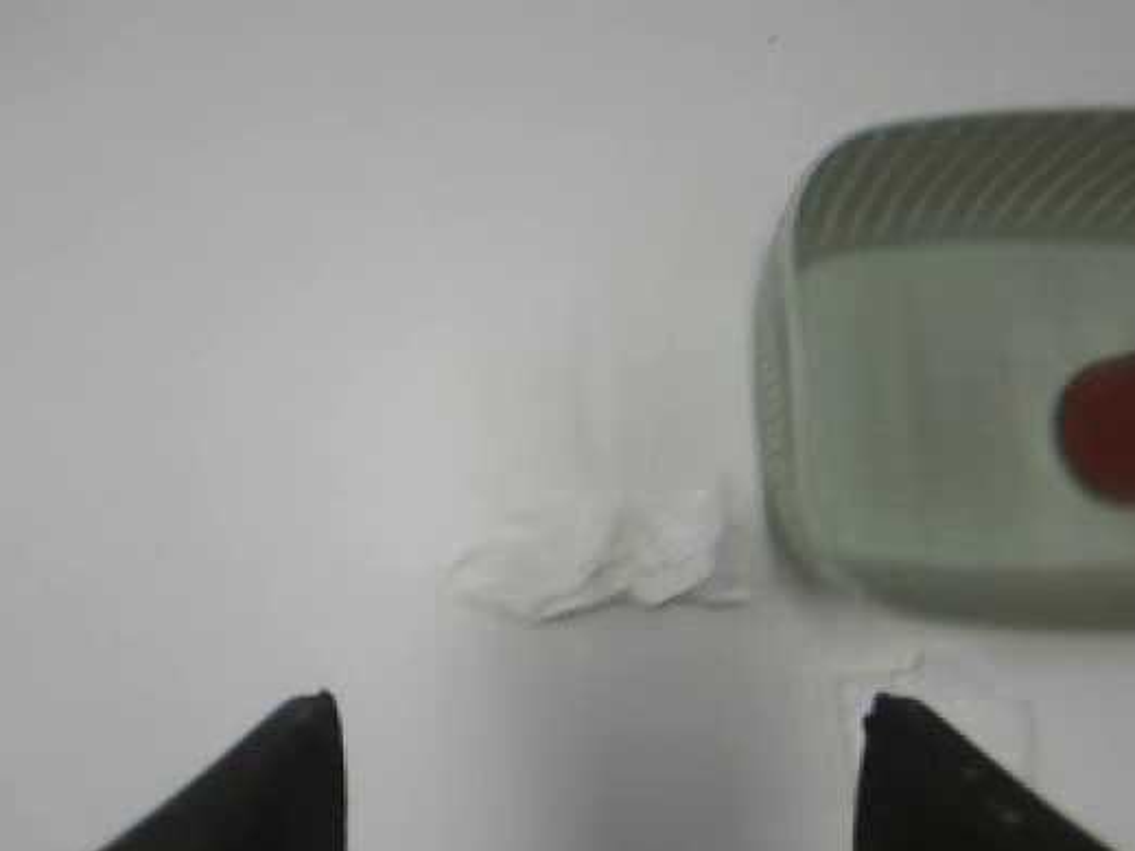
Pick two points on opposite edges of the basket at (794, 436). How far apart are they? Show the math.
Physical span ≈ 17.7 cm
Edges: (1014, 112), (1014, 626)
Span in the image = 626 - 112 = 514 px
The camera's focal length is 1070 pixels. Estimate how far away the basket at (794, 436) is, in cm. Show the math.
Distance = focal length × physical span / span in the image = 1070 × 17.7 / 514 = 36.8 cm
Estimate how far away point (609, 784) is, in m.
0.375
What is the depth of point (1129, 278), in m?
0.396
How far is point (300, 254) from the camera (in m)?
0.379
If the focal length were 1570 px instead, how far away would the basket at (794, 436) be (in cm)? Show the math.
Distance = focal length × physical span / span in the image = 1570 × 17.7 / 514 = 54.1 cm
